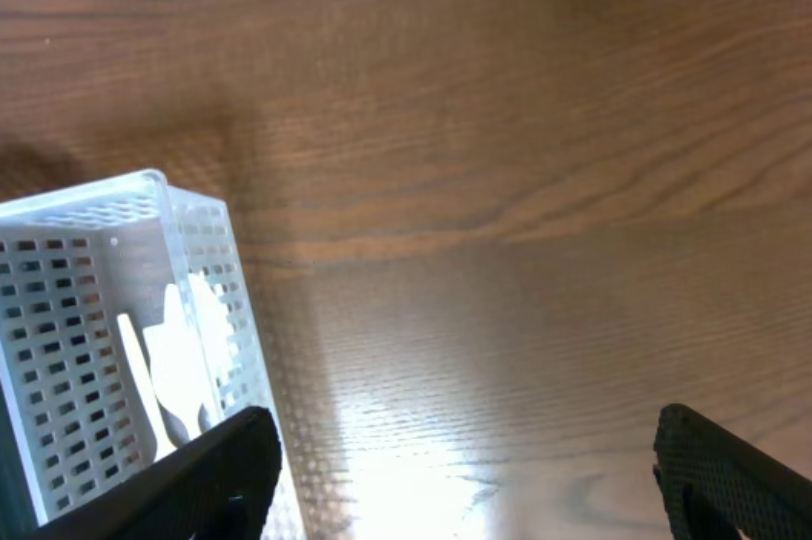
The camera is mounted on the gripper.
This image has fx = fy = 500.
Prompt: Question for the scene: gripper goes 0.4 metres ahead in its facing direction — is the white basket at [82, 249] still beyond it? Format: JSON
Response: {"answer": false}

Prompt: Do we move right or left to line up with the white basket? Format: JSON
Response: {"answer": "left"}

